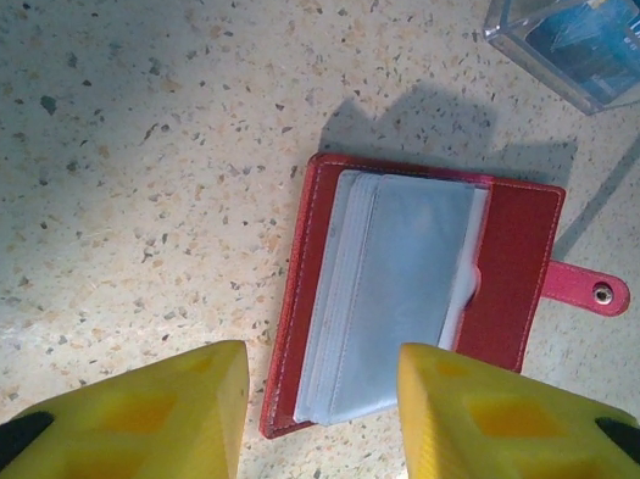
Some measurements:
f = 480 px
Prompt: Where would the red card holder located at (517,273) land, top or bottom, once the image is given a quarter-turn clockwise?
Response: bottom

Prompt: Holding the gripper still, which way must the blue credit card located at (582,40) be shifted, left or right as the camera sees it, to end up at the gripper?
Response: left

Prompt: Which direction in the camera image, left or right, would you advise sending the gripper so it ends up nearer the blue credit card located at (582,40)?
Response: right

